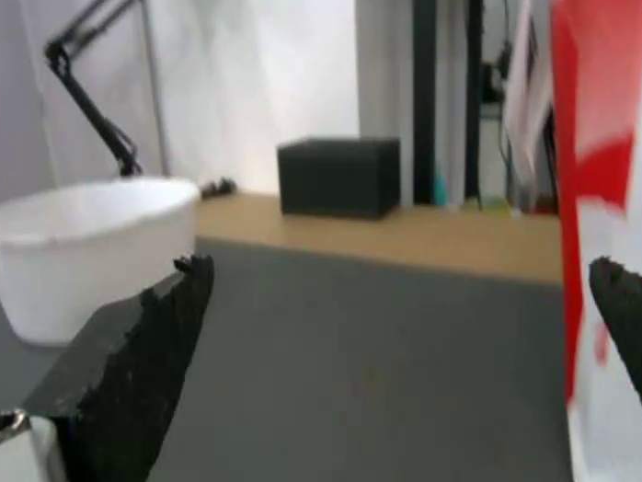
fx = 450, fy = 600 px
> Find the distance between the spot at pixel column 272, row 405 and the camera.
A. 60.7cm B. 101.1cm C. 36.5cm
C
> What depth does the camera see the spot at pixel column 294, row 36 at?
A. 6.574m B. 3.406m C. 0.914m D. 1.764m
C
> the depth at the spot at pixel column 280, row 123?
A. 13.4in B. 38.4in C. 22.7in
B
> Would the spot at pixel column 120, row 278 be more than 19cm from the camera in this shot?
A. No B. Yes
B
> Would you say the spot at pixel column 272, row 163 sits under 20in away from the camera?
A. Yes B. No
B
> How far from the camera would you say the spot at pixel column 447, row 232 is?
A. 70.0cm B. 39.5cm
A
